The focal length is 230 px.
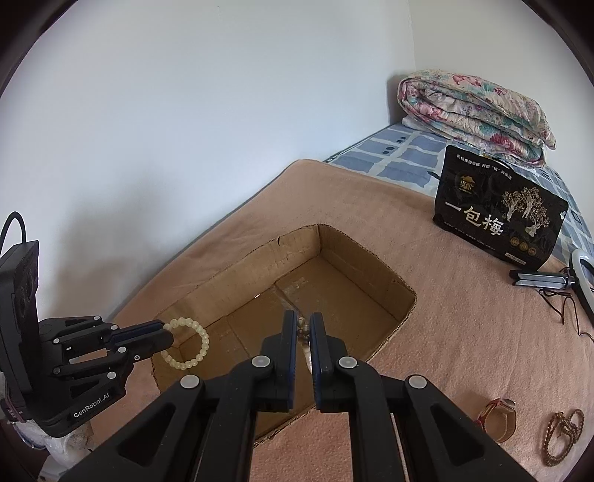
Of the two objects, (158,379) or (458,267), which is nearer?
(158,379)

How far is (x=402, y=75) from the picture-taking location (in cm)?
78.2

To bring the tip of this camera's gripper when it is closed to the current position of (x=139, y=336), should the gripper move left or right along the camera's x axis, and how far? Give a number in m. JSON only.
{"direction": "left", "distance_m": 0.127}

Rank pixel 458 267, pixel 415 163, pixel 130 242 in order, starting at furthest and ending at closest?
pixel 415 163 > pixel 130 242 > pixel 458 267

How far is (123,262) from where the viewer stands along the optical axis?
313 millimetres

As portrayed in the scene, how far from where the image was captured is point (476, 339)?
20.9 cm

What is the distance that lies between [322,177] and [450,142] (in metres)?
0.658

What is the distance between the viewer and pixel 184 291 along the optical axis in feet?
1.053

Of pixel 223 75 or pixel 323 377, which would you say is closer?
pixel 323 377

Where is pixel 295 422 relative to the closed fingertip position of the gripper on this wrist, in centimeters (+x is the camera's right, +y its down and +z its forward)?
(-0.5, 13.1, 5.8)

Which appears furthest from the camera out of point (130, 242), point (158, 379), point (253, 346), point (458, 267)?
point (130, 242)

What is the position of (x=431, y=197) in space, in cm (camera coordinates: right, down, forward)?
(27.6, -12.5, 40.8)

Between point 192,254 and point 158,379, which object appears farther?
point 192,254

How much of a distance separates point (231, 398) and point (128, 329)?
0.484 ft

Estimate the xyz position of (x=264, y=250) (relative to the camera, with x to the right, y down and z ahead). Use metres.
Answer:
(-0.042, -0.008, 0.279)

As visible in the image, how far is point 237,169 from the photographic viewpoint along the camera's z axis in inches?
16.77

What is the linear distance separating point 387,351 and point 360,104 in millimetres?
768

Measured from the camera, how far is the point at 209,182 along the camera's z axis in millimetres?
392

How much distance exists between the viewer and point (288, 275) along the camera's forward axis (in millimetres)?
312

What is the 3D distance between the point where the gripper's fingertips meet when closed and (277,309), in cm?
15.8

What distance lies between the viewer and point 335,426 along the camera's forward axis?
0.179 metres

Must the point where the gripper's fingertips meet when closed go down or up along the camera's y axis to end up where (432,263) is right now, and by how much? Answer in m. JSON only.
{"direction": "up", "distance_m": 0.027}

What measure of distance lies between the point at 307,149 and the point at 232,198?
25.4 cm

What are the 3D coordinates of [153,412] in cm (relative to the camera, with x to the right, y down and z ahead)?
(-4.6, 4.9, 4.8)

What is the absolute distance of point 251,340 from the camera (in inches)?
10.06

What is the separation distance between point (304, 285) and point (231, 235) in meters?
0.181

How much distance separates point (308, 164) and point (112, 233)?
445 millimetres
